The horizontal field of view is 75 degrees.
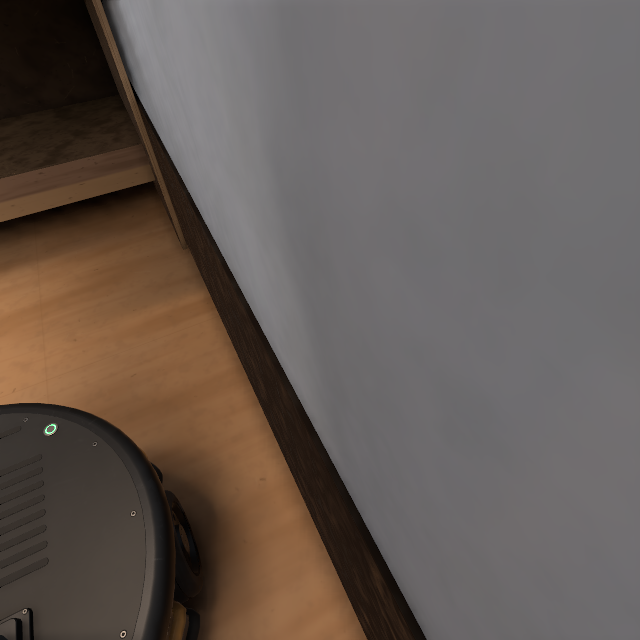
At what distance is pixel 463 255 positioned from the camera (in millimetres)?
112

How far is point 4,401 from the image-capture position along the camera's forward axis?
0.991m

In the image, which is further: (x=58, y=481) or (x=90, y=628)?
(x=58, y=481)

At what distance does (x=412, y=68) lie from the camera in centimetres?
10.4

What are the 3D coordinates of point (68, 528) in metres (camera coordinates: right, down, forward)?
(-0.336, 0.279, 0.558)

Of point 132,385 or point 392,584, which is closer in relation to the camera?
point 392,584

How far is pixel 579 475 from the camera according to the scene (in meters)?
0.102

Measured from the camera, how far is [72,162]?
1.144 m

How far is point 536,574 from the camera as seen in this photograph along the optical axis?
0.453 feet

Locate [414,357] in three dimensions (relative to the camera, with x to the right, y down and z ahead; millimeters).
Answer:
(37, 15, 162)

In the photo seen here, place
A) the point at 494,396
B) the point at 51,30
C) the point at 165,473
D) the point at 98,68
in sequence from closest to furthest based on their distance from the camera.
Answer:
the point at 494,396, the point at 165,473, the point at 51,30, the point at 98,68

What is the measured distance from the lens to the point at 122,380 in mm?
1018

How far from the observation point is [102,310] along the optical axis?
1.172 m

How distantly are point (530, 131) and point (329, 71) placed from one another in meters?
0.086

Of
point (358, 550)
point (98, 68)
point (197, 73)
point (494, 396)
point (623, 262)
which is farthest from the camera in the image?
point (98, 68)

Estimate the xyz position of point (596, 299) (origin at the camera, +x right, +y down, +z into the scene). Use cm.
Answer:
(5.3, -0.4, 8.0)

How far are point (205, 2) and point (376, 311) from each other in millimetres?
209

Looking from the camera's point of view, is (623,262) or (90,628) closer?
(623,262)

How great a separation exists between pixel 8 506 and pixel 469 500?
0.670m

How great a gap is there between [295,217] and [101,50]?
151.6 centimetres

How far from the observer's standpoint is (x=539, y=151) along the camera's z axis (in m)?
0.080

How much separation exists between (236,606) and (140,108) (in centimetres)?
105.8

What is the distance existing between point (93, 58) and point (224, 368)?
1.112 metres
